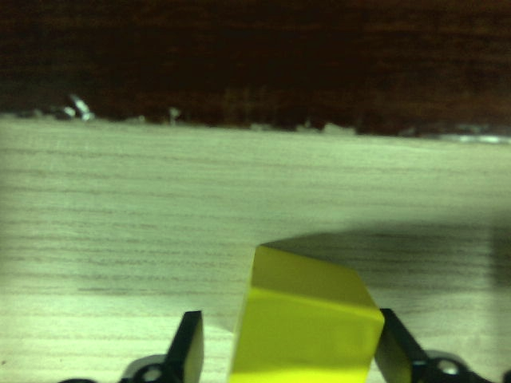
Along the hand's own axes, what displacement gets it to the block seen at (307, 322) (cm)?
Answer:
right by 1 centimetre, up by 2 centimetres, back by 3 centimetres
